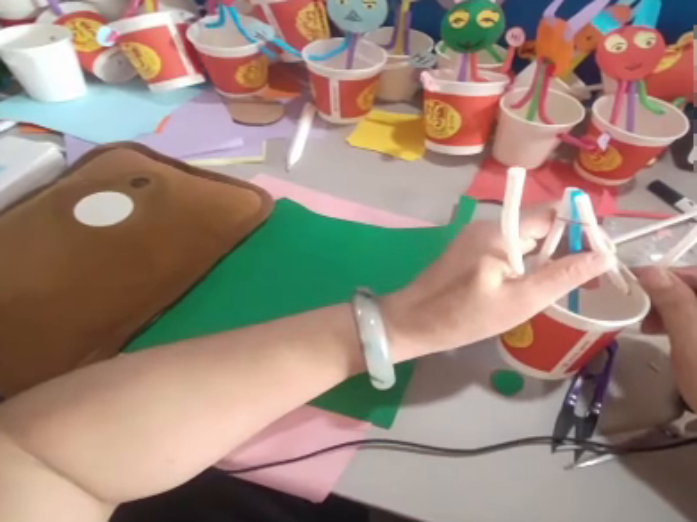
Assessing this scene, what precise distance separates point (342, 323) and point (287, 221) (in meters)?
0.174

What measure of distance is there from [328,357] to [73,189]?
10.68 inches

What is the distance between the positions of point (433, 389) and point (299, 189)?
234 millimetres

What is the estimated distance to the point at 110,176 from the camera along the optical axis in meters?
0.436

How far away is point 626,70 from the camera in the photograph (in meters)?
0.415

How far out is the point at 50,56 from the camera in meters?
0.503

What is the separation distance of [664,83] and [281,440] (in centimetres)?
45.0

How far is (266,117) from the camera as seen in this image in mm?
536

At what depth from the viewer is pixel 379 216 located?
456mm

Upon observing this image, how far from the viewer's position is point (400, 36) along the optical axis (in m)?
0.497

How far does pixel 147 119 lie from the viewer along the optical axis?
53.6 centimetres

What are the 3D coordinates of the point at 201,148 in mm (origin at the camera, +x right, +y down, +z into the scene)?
(-131, -135, 505)

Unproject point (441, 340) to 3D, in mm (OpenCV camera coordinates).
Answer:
(46, 51, 286)

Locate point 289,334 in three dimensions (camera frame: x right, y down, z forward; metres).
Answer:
(-0.029, 0.048, 0.301)

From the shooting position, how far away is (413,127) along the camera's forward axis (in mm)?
532

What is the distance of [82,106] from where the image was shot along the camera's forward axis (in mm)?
543
